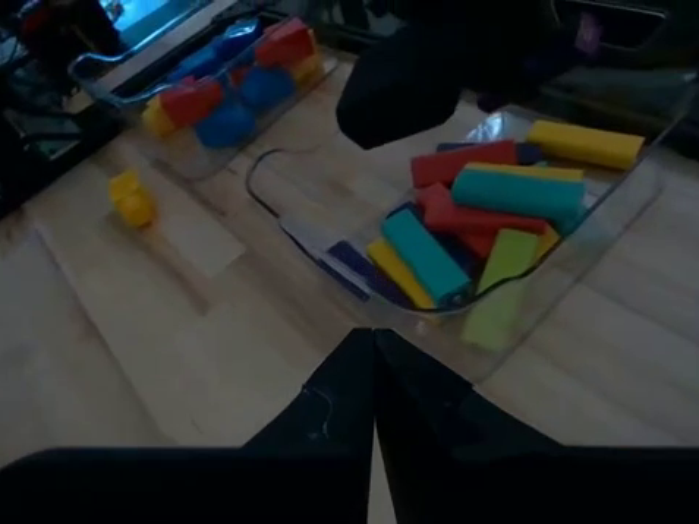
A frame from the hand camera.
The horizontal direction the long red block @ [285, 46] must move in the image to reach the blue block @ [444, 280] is right.
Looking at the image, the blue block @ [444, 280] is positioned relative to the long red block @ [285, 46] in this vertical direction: down.
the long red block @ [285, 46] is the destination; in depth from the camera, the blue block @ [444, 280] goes farther
